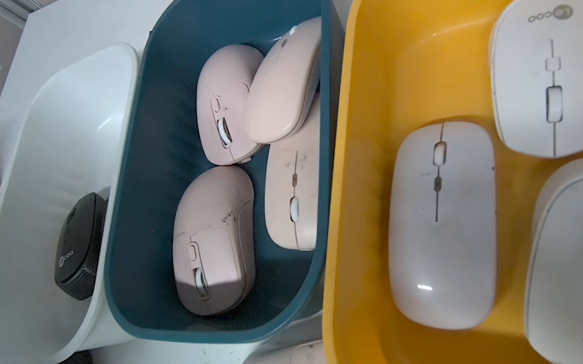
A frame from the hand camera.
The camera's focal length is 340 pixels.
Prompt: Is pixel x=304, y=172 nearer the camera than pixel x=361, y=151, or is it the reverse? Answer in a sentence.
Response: It looks like pixel x=361, y=151 is nearer.

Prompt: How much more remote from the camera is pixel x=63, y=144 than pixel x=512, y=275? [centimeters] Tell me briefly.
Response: Approximately 22.3 centimetres.

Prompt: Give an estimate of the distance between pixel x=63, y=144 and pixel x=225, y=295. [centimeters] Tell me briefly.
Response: 26.6 centimetres or so.

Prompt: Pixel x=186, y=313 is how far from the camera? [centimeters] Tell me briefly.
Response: Looks like 24.7 centimetres.

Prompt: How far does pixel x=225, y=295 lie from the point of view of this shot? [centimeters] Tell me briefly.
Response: About 23.4 centimetres from the camera.

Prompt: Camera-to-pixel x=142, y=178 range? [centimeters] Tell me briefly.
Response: Looks like 26.7 centimetres.

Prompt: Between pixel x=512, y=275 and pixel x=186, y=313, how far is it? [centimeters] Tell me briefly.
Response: Somewhere around 21.2 centimetres.

